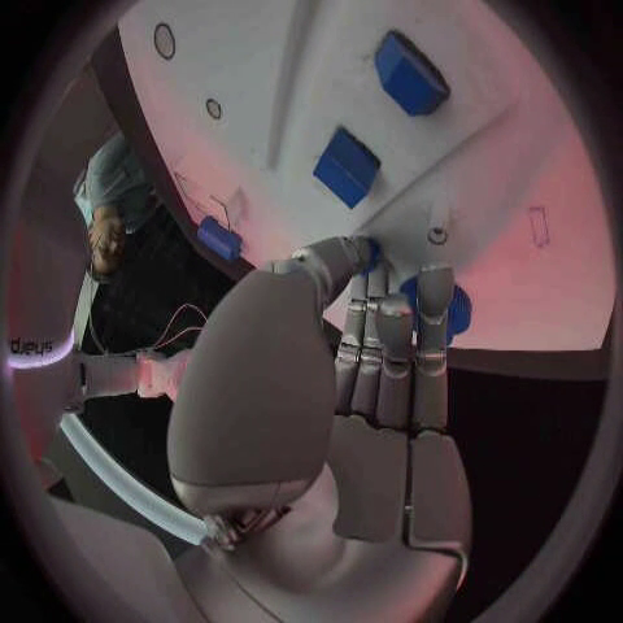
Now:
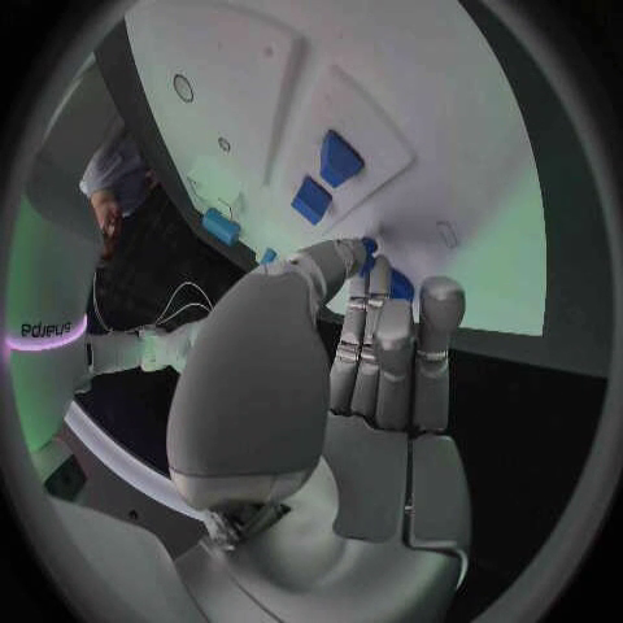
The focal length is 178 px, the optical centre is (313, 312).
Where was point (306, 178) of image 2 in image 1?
[339, 131]
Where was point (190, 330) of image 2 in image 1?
[188, 356]
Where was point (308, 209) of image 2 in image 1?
[342, 180]
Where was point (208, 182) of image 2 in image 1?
[199, 177]
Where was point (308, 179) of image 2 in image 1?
[341, 133]
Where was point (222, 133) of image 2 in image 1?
[211, 91]
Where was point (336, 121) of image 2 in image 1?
[403, 18]
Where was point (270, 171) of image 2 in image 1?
[278, 141]
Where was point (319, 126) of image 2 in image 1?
[369, 31]
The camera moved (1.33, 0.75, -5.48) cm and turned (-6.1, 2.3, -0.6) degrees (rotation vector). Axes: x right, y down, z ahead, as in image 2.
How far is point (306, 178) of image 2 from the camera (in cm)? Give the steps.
Match in image 1: (339, 131)
Lens distortion: too large to triangulate
Depth by eye: about 10.6 cm
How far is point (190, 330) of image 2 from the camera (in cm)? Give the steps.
Match in image 1: (188, 356)
Lens distortion: too large to triangulate
Depth by eye: about 36.4 cm
